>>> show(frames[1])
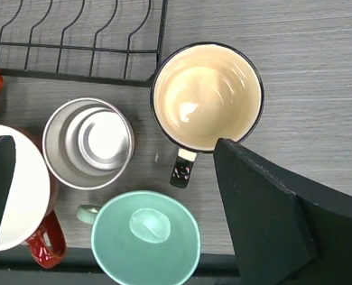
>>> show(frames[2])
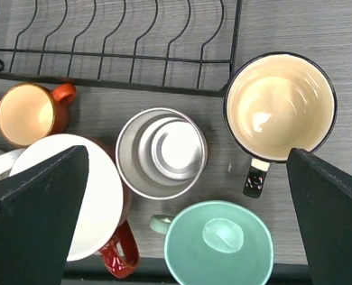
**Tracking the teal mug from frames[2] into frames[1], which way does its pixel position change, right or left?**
left

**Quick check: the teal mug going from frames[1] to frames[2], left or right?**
right

